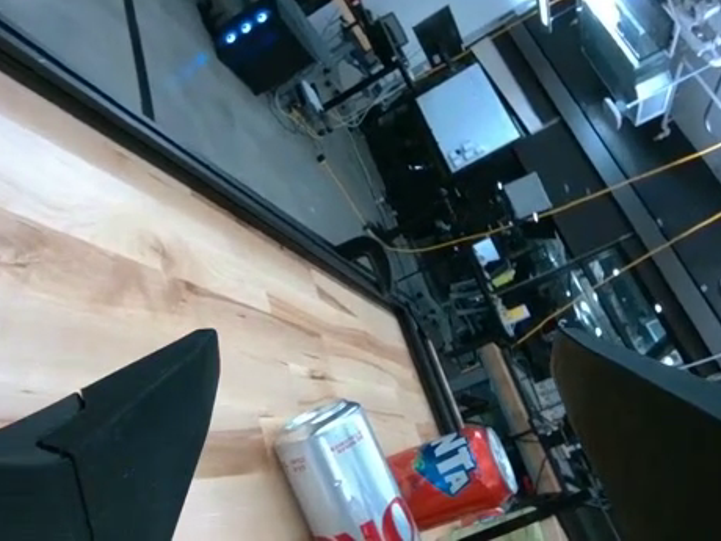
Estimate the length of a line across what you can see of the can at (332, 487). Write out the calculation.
Real size ≈ 6.4 cm
Endpoints: (300, 503), (386, 463)
Apparent size = √((386 − 300)² + (503 − 463)²) = 95 px
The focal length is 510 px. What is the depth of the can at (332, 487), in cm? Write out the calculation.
Distance = focal length × real size ÷ apparent size = 510 × 6.4 ÷ 95 = 34.4 cm
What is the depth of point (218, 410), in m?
0.318
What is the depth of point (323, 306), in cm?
56.2
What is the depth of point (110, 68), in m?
1.690
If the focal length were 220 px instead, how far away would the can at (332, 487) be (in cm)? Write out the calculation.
Distance = focal length × real size ÷ apparent size = 220 × 6.4 ÷ 95 = 14.8 cm
